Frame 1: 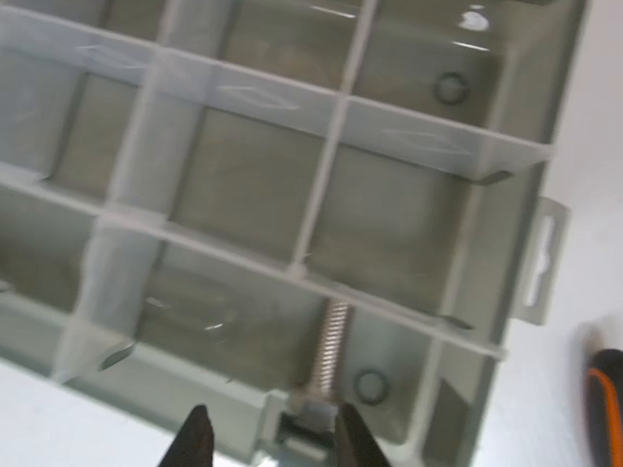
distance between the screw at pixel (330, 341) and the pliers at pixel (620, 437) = 115 mm
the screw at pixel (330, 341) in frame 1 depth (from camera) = 163 mm
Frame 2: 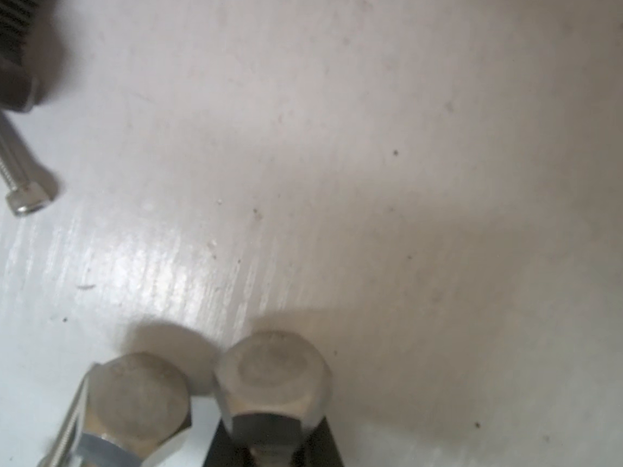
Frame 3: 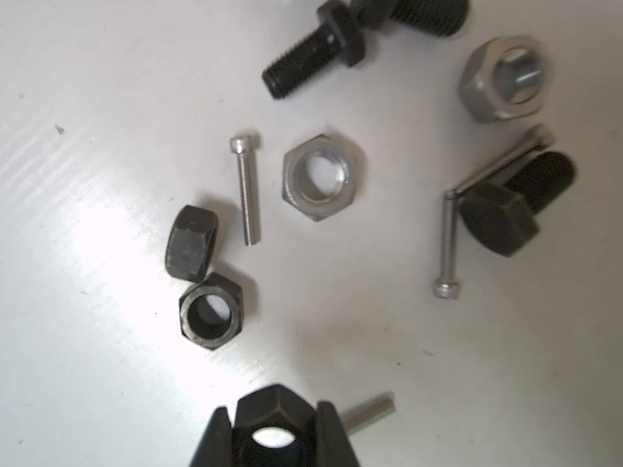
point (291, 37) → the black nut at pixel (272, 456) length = 117 mm
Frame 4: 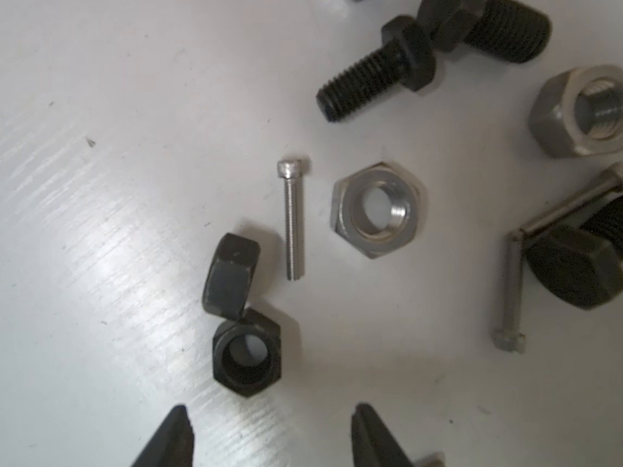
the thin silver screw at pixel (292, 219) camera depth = 111 mm
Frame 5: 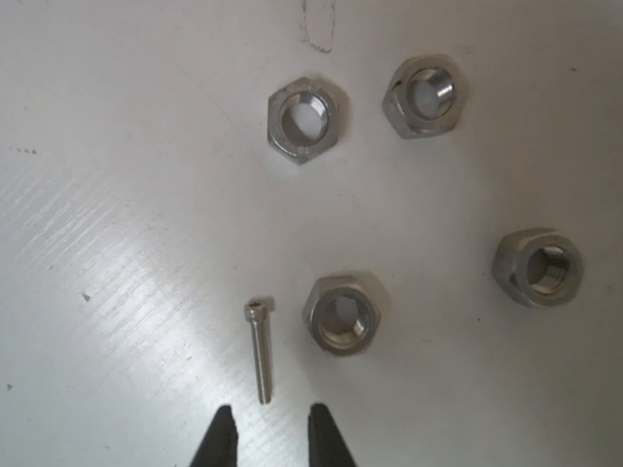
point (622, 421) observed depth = 153 mm
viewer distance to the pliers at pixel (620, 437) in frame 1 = 159 mm
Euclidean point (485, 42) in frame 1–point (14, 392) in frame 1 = 293 mm
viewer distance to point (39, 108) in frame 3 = 114 mm
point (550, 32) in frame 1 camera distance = 154 mm
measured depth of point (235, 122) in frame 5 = 128 mm
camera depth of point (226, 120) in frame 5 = 127 mm
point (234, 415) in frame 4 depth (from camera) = 120 mm
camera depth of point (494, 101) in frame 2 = 80 mm
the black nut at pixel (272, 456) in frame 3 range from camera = 92 mm
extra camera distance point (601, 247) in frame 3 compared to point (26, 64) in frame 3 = 32 mm
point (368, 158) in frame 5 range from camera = 134 mm
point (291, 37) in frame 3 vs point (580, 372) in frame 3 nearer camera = point (291, 37) in frame 3
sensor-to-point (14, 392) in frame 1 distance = 183 mm
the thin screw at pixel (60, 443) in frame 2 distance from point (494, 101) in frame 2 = 134 mm
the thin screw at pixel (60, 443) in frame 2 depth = 95 mm
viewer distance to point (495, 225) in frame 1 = 156 mm
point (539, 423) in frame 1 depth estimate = 179 mm
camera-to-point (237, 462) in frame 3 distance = 88 mm
